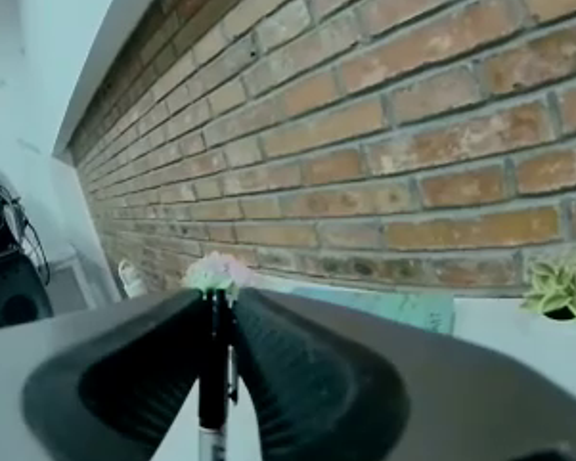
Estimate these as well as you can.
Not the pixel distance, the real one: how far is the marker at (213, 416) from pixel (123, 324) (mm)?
Around 65 mm, point to point.

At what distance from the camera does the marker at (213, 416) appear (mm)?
The camera is 114 mm from the marker at (213, 416).

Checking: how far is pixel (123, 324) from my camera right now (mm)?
Close to 76 mm.

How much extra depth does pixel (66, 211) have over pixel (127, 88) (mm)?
Looks like 961 mm.

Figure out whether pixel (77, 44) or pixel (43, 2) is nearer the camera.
That's pixel (77, 44).

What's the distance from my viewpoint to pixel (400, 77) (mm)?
Somewhere near 329 mm.

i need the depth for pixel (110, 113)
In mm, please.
Maybe 933 mm.

